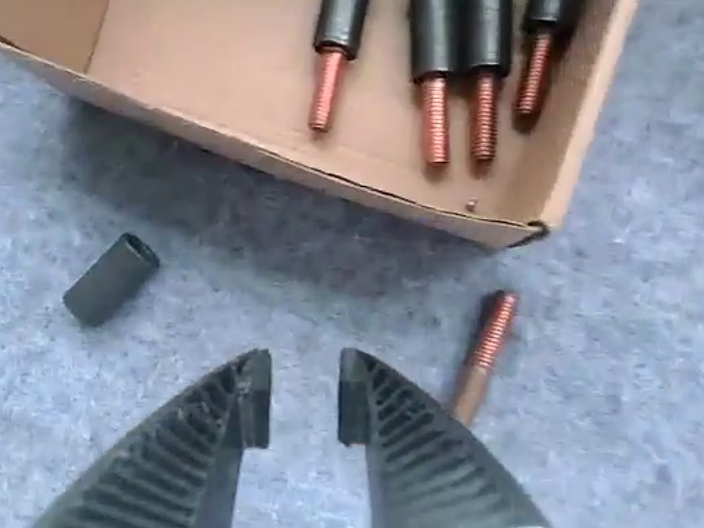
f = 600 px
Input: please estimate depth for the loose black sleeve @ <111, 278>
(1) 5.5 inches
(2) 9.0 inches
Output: 2
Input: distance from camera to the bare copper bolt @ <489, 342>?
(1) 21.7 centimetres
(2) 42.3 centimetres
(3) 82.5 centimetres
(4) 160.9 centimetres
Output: 1
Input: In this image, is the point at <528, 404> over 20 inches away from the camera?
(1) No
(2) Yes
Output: 1
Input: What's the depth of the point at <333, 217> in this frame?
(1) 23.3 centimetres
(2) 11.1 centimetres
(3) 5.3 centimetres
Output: 1
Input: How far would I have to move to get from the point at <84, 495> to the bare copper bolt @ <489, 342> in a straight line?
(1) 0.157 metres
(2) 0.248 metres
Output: 1
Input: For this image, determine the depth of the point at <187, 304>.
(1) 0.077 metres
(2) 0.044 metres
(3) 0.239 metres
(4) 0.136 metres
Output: 3
